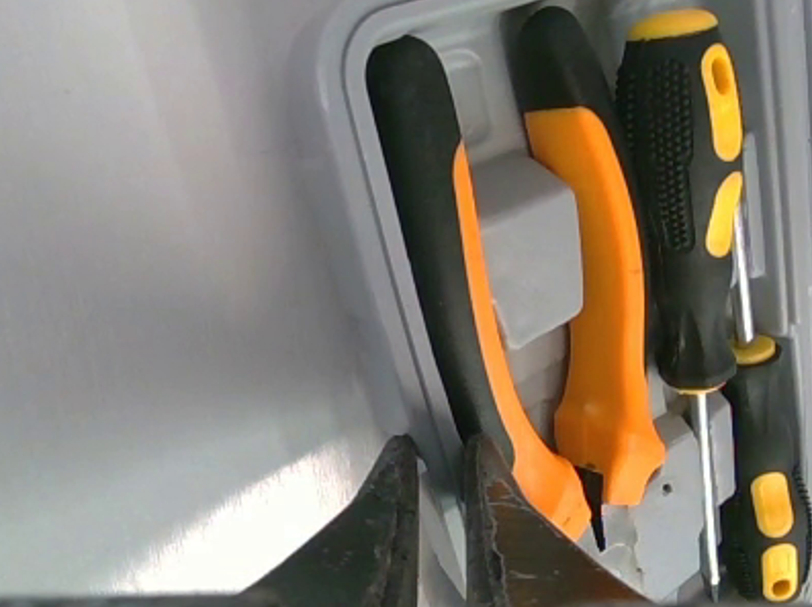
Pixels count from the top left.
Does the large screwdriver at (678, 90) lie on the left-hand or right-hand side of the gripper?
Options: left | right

right

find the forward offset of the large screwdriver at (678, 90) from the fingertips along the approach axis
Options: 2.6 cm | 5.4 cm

5.4 cm

